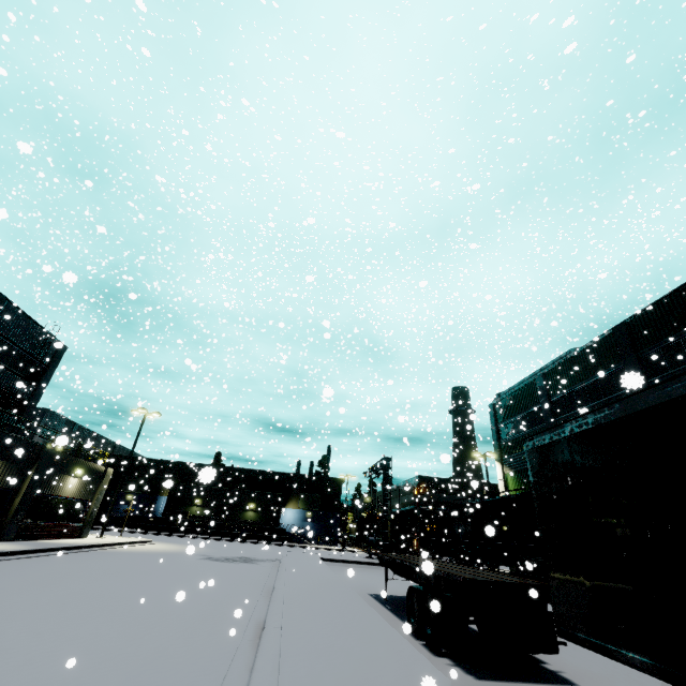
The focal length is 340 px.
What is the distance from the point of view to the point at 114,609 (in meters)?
8.26

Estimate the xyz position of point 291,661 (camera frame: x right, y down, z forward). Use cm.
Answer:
(-78, 481, 518)

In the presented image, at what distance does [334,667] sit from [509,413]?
32135mm

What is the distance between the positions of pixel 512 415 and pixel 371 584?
21.0m

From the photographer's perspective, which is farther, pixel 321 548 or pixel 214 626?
pixel 321 548

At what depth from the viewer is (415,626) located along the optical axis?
907 centimetres

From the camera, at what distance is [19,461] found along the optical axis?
737 inches

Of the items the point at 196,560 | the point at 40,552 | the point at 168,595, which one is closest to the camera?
the point at 168,595

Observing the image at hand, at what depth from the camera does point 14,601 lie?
8148mm

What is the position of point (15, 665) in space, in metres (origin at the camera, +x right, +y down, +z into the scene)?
(-4.70, 4.63, 4.93)

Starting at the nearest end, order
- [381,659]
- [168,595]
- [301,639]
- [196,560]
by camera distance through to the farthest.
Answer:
1. [381,659]
2. [301,639]
3. [168,595]
4. [196,560]

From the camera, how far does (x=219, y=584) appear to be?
12.9 metres

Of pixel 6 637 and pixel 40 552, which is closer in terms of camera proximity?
pixel 6 637

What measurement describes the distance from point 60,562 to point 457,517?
27.2 m

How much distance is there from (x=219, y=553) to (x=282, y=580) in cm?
1615

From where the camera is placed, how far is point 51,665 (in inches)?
198

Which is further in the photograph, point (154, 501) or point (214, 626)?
point (154, 501)

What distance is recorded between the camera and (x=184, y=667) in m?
5.37

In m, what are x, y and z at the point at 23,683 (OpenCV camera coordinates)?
(-4.14, 4.40, 4.44)

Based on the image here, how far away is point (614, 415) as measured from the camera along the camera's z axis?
4.46 metres

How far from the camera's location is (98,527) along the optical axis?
141ft

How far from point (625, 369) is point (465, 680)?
21.6 meters

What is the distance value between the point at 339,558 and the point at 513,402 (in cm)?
2079
